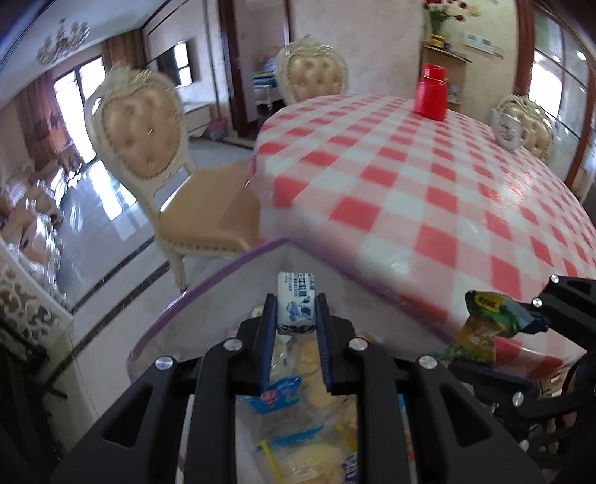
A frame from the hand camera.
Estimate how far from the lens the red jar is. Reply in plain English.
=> 59.7 cm, roughly.
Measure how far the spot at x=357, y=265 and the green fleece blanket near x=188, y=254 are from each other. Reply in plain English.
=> I can't see the green fleece blanket here.
